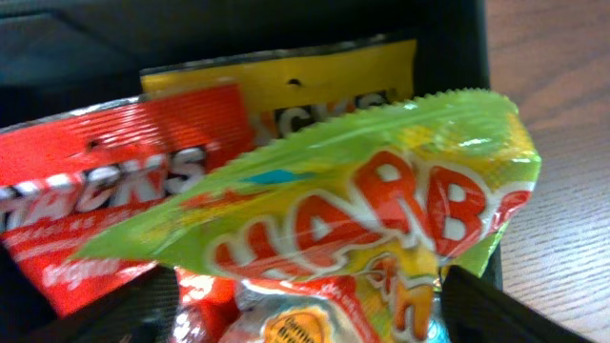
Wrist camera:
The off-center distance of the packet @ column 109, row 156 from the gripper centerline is 7.5 centimetres to the left.
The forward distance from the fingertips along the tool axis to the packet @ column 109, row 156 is 3.7 centimetres.
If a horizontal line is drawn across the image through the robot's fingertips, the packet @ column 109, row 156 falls above it.
